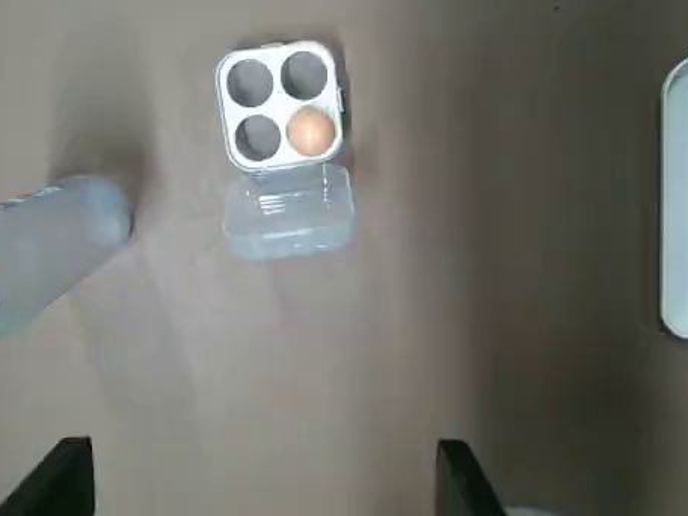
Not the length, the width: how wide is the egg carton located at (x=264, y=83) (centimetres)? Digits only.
10.5
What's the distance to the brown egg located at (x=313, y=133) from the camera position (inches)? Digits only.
19.0
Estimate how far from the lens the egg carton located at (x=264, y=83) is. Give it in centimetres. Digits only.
50.9
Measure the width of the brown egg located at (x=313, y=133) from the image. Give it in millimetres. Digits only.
40
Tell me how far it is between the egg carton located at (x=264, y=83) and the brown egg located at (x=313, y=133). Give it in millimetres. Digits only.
70
